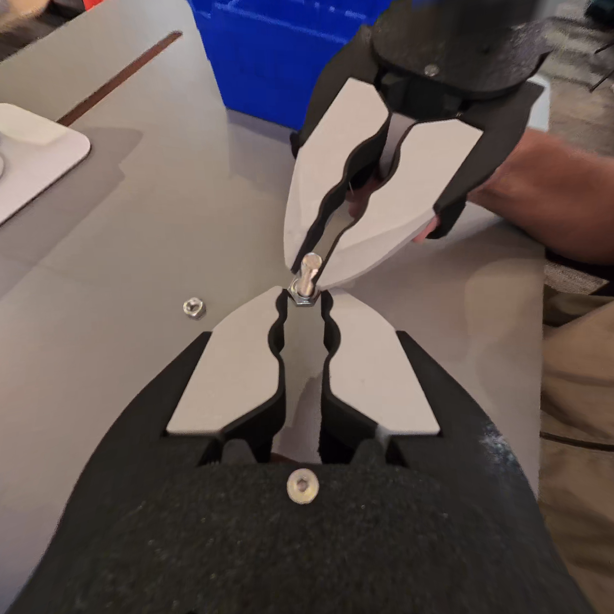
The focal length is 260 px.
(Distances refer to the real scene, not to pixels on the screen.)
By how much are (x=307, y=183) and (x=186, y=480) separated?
0.108m

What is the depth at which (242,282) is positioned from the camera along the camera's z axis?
0.249 m

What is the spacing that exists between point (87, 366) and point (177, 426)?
210mm

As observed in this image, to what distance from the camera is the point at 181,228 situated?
0.270m

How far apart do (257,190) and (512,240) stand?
0.951ft

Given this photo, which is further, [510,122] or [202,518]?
[510,122]

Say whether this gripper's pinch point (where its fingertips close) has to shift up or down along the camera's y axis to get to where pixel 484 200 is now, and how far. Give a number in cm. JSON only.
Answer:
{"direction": "up", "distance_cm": 9.6}

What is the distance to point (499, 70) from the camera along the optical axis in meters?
0.108

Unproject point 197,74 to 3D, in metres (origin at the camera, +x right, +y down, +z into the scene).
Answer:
(-0.161, -0.342, 0.379)

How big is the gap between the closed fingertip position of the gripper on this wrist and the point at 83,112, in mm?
423

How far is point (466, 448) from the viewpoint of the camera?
5.9 centimetres

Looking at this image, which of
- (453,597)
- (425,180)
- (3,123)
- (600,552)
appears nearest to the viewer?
(453,597)

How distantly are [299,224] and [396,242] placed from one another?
4.1 cm

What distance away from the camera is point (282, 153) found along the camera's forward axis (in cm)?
32.2

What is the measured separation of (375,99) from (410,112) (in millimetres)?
25

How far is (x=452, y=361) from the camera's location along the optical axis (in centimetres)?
22.7

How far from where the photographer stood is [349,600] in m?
0.037

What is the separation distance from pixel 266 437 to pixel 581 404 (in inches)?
12.13

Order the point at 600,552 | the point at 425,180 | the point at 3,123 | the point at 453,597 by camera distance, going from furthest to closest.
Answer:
1. the point at 3,123
2. the point at 600,552
3. the point at 425,180
4. the point at 453,597

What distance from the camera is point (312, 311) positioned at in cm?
24.0

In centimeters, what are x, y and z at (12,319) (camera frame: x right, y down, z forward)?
(-25.5, 1.1, 22.3)

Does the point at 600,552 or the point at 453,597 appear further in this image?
the point at 600,552

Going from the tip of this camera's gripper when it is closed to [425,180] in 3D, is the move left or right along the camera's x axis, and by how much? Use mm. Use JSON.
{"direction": "right", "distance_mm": 50}

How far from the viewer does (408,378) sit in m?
0.076

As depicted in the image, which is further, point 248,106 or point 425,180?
point 248,106

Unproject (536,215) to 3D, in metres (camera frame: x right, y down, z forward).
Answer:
(0.224, -0.089, 0.251)

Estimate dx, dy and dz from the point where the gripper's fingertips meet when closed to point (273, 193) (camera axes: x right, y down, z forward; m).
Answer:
(-0.037, -0.120, 0.152)
